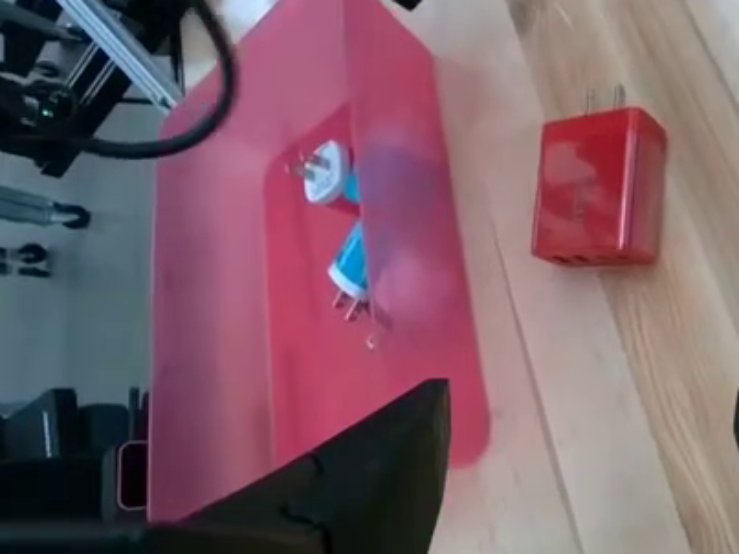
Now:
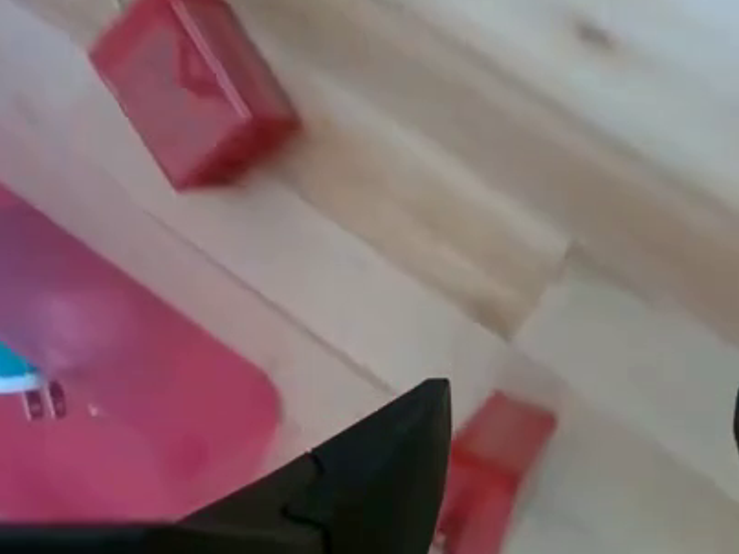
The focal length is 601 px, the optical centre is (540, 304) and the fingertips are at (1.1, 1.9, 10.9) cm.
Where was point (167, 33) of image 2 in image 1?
[608, 148]
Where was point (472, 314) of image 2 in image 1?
[682, 515]
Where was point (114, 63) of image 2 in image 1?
[555, 141]
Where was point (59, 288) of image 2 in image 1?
[420, 249]
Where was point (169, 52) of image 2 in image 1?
[600, 160]
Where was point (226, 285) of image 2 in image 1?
[511, 330]
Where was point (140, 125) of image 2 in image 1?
[541, 193]
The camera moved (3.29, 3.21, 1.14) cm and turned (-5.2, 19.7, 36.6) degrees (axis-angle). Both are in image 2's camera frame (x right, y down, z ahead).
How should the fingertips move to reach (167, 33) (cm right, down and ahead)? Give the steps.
Match in image 1: (608, 148)
Lens distortion: small
Without the rotation = (608, 148) rotated by (5.2, -19.7, -36.6) degrees = (277, 139)
Disparity in x = 277 - 167 = 110 px
Pixels from centre = 277 - 540 = -263 px
Depth = (focal length * move right - pixels from centre * move ahead) / disparity = (601 * 3.29 - (-263) * 1.14) / 110 = (1977.29 - (-299.82)) / 110 = 2277.11 / 110 = 20.7 cm
Right of the camera ≈ -13.0 cm
Down from the camera ≈ -9.4 cm
From the fingertips = (right, down, depth) - fingertips = (-13.0, -9.4, 20.7) - (1.1, 1.9, 10.9) = (-14.1, -11.3, 9.8) cm
Between the fingers? no
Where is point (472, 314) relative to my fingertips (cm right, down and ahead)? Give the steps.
Match in image 1: (682, 515)
Lens distortion: small
Without the rotation = (682, 515) rotated by (5.2, -19.7, -36.6) degrees = (559, 395)
Disparity in x = 559 - 472 = 87 px
Pixels from centre = 559 - 540 = 19 px
Depth = (focal length * move right - pixels from centre * move ahead) / disparity = (601 * 3.29 - 19 * 1.14) / 87 = (1977.29 - 21.66) / 87 = 1955.63 / 87 = 22.5 cm
Right of the camera = (x - centre x) * depth / focal length = (472 - 540) * 22.5 / 601 = -2.5 cm
Down from the camera = (y - centre y) * depth / focal length = (314 - 304) * 22.5 / 601 = 0.4 cm
From the fingertips = (right, down, depth) - fingertips = (-2.5, 0.4, 22.5) - (1.1, 1.9, 10.9) = (-3.6, -1.5, 11.6) cm
Between the fingers? no
